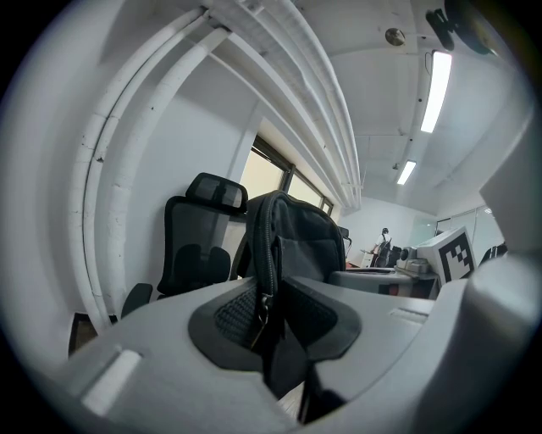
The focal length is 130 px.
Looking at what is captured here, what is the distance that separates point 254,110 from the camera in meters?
0.824

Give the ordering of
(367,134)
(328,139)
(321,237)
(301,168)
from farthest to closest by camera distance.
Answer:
(367,134)
(301,168)
(328,139)
(321,237)

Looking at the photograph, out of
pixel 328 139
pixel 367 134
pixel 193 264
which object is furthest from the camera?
pixel 367 134

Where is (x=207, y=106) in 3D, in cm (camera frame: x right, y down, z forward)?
(-38.2, -67.3, 59.9)

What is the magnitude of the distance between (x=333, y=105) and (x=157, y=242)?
156.2cm

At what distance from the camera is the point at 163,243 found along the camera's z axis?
0.637 m

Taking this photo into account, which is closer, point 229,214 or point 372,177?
point 229,214

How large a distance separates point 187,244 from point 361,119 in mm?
3238

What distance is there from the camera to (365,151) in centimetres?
269.6

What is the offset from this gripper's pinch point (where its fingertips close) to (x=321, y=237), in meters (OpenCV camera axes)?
(0.057, -0.025, 0.044)

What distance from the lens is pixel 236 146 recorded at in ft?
2.738

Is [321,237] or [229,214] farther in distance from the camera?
[229,214]

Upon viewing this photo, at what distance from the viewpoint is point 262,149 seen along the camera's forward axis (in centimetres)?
133.7

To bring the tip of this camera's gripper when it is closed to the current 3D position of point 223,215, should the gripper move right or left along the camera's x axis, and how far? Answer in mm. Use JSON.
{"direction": "left", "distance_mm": 287}

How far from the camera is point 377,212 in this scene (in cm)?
366.2

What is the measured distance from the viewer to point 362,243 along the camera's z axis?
12.554 ft

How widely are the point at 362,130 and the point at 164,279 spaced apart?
3.678m

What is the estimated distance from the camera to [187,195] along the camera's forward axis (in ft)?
1.971

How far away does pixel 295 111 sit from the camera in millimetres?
1005

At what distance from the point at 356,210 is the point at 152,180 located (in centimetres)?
516.6

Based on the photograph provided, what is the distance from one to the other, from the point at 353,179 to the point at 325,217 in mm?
2419

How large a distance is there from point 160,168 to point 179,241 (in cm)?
40.7

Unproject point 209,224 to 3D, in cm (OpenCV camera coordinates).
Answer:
(-34.9, 5.1, 69.8)

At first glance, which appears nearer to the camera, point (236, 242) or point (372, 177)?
point (236, 242)

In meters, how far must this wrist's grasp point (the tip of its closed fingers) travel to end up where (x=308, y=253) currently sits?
0.053

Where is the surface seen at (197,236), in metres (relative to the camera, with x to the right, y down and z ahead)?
(-0.404, 0.121, 0.655)

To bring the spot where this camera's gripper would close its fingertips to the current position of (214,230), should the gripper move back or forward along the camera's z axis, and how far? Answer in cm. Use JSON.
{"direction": "forward", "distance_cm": 60.2}
